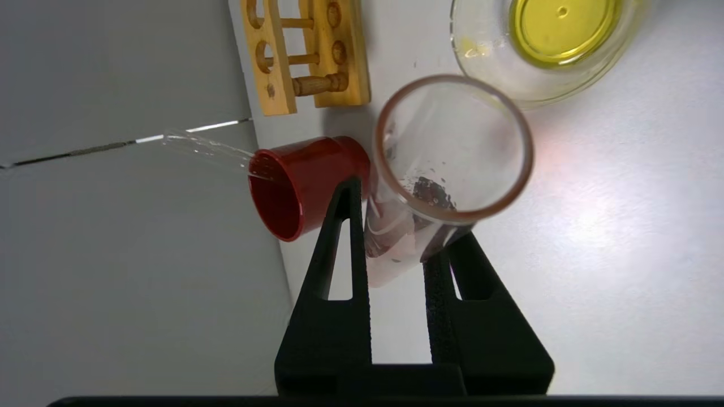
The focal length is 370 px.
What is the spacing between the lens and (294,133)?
1.359 ft

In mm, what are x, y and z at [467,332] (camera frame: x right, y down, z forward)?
(22, 27, 74)

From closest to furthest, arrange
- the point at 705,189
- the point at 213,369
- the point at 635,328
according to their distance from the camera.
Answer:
the point at 705,189 < the point at 635,328 < the point at 213,369

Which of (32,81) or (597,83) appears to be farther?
(32,81)

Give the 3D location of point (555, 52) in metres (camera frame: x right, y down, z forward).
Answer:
(0.111, -0.083, 0.204)

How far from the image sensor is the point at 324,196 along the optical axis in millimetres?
299

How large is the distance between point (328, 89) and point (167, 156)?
23.2 centimetres

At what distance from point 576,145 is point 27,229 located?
469 millimetres

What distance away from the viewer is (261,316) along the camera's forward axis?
21.14 inches

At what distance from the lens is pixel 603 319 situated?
233 mm

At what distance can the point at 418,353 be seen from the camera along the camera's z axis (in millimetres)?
379

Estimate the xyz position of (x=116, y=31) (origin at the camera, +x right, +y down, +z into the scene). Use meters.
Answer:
(-0.246, -0.172, 0.367)

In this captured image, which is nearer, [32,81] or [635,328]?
[635,328]

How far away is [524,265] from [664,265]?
8.0 centimetres

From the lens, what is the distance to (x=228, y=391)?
1.698ft

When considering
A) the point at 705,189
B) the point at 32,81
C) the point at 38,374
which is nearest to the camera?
the point at 705,189

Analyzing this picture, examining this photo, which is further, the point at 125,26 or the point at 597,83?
the point at 125,26

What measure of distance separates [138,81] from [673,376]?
0.512 m

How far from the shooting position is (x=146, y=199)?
41.2 cm

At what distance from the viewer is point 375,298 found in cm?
40.6

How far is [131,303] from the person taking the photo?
0.416 metres

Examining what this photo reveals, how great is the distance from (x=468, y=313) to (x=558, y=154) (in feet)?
0.593

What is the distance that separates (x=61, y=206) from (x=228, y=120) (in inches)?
7.75
